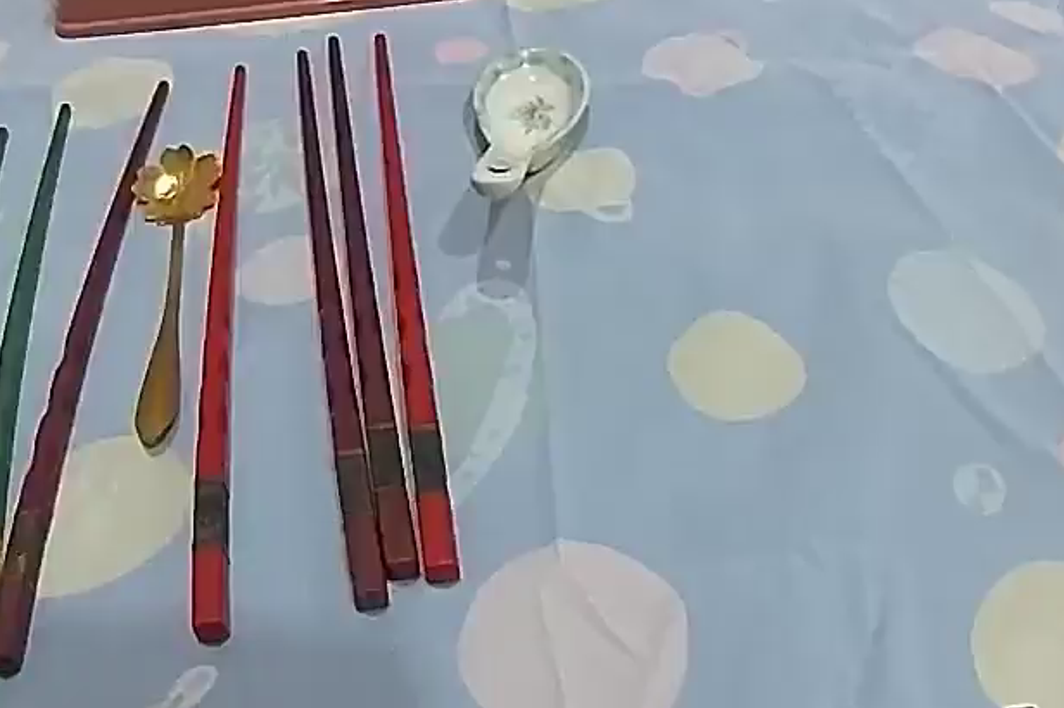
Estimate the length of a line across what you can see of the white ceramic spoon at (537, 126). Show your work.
Physical span: about 3.5 cm
Edges: (468, 126), (579, 126)
Span in pixels = 579 - 468 = 111 px
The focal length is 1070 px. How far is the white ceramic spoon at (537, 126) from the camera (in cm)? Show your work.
Distance = focal length * physical span / span in pixels = 1070 * 3.5 / 111 = 33.7 cm
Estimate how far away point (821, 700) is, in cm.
19.9
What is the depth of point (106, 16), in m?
0.399
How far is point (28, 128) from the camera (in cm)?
35.1
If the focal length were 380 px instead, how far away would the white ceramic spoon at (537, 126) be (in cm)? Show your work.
Distance = focal length * physical span / span in pixels = 380 * 3.5 / 111 = 12.0 cm
